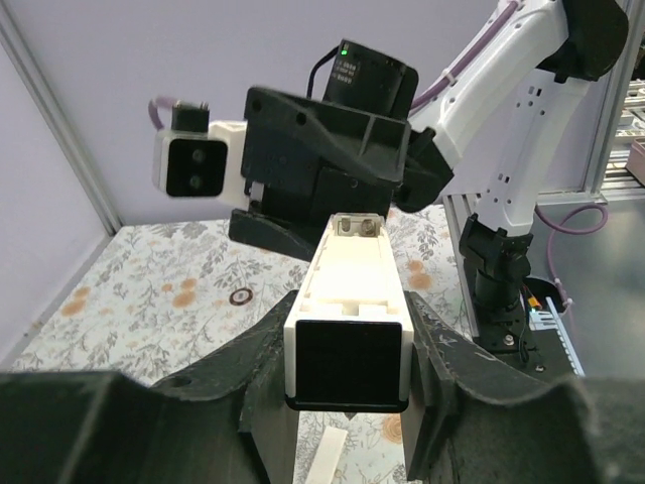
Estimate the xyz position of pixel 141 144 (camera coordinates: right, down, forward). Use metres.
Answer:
(-0.360, -0.195, 0.905)

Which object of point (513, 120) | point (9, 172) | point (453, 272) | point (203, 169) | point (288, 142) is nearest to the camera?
point (288, 142)

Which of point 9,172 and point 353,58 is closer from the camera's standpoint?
point 353,58

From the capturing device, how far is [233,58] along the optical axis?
78.5cm

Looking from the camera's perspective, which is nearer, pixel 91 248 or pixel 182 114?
pixel 182 114

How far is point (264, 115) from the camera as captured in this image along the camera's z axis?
26.1 centimetres

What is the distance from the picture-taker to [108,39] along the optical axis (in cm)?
78.8

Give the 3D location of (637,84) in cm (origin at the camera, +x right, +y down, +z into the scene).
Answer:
(90.1, -45.3, 115.4)

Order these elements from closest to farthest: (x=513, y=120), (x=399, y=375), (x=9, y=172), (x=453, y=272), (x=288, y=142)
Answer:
1. (x=399, y=375)
2. (x=288, y=142)
3. (x=513, y=120)
4. (x=453, y=272)
5. (x=9, y=172)

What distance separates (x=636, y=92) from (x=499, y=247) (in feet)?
3.315

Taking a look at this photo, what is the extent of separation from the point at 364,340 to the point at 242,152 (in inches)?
8.35

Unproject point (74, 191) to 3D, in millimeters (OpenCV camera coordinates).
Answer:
(-502, -103, 926)

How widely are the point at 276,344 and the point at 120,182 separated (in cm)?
97.6

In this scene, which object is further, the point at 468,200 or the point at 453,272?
the point at 468,200

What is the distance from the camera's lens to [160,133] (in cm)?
29.1

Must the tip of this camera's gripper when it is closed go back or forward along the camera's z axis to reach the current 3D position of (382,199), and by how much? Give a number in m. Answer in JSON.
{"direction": "forward", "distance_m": 0.131}

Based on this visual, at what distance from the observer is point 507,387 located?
6.5 cm

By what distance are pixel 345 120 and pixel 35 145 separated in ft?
2.609

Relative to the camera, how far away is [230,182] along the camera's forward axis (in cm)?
31.1

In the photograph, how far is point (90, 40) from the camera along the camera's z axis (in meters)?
0.791

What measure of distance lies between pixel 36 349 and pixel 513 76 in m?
0.789

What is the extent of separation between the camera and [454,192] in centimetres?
89.4

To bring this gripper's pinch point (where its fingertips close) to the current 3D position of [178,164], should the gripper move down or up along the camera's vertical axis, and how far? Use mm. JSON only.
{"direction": "up", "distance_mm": 70}

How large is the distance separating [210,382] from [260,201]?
9.32 inches

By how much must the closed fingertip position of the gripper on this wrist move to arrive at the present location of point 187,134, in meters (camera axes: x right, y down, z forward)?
(-0.098, -0.090, 0.142)

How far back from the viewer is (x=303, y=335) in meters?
0.099

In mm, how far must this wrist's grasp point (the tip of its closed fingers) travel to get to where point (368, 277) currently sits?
23
